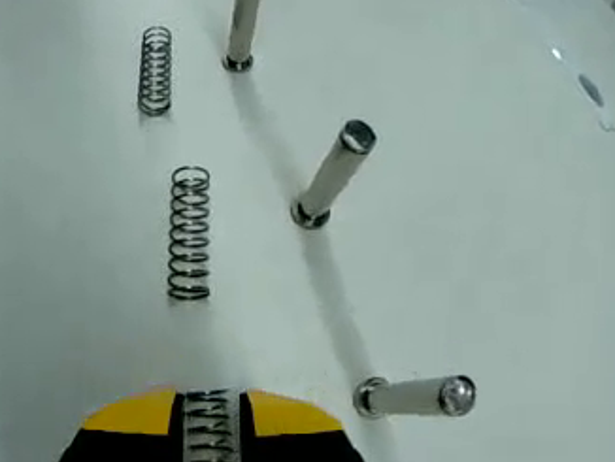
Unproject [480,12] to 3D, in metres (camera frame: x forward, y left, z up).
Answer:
(0.308, -0.174, 0.195)

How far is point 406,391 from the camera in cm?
12.0

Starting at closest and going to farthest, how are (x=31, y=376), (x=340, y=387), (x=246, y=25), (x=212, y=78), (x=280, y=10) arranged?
1. (x=31, y=376)
2. (x=340, y=387)
3. (x=246, y=25)
4. (x=212, y=78)
5. (x=280, y=10)

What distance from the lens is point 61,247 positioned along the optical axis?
135 millimetres

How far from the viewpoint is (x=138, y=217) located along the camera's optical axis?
0.15 metres

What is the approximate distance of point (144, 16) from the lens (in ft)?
0.64

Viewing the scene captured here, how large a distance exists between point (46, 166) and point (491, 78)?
29.4 cm

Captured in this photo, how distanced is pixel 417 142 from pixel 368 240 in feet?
0.23

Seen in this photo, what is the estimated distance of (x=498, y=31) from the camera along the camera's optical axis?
0.30m

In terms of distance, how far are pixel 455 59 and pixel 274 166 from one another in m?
0.17

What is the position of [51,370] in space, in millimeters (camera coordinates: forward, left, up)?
(118, 90, -54)

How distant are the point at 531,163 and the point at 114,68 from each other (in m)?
0.26

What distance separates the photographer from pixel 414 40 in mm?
250

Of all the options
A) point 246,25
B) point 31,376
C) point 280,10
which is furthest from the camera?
point 280,10

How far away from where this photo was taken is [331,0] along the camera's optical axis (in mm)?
245

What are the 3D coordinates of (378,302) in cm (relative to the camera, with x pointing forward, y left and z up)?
(16.6, -3.1, -3.0)

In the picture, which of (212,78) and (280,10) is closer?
(212,78)

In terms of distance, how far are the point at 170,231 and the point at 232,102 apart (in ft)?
0.24

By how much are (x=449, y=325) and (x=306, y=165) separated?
100 mm

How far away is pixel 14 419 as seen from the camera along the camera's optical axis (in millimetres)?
105

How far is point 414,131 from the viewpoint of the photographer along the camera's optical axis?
0.21 metres

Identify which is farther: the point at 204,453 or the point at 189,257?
the point at 189,257
